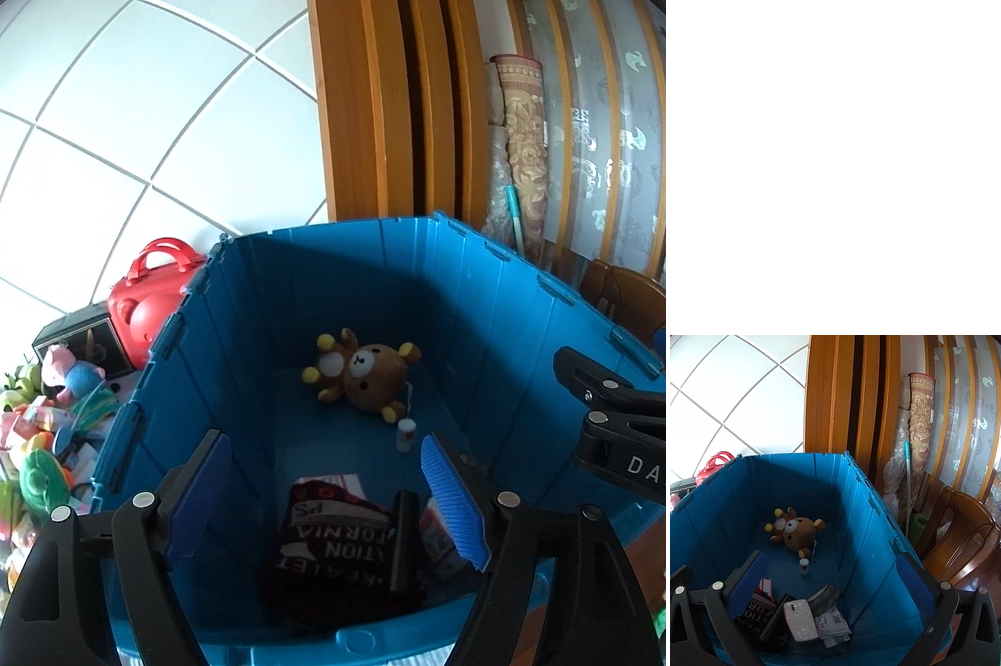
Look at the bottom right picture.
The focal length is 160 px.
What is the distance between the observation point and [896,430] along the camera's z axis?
2.654 ft

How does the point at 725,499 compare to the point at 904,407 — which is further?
the point at 904,407

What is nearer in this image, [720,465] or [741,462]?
[741,462]

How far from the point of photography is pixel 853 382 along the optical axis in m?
0.610

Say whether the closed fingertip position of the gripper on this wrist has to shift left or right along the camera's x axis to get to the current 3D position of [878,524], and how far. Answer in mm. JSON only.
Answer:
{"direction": "right", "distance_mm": 67}

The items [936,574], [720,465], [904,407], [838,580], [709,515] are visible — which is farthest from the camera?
[904,407]

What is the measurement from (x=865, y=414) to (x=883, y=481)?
41.9cm

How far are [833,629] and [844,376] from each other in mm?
908

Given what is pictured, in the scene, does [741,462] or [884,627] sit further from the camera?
[741,462]

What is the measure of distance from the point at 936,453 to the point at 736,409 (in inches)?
51.52

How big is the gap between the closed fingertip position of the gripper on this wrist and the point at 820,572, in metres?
0.375

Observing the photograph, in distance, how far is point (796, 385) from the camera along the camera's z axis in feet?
2.066

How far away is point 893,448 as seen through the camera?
859mm

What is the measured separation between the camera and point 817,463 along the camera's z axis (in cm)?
54.5

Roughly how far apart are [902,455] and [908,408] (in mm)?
323

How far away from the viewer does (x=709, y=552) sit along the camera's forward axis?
0.266 meters

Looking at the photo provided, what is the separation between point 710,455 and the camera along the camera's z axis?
62.9 cm

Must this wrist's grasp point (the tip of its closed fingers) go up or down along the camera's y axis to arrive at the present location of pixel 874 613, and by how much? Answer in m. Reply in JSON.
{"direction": "down", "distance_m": 0.127}

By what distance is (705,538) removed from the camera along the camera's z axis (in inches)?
10.26

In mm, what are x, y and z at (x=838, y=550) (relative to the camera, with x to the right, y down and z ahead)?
(10, 160, 482)

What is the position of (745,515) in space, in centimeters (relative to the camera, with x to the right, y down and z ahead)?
(-31.8, 5.0, 48.6)

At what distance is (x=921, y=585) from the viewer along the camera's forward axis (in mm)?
69

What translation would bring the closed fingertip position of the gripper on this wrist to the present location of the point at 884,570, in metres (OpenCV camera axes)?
(0.069, 0.050, 0.060)

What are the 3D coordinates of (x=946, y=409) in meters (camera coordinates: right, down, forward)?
(0.797, -0.661, 0.759)

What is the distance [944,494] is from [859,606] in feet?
2.378

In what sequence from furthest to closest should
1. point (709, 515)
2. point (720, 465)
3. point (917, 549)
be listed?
1. point (917, 549)
2. point (720, 465)
3. point (709, 515)

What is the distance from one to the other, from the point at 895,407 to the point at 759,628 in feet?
3.439
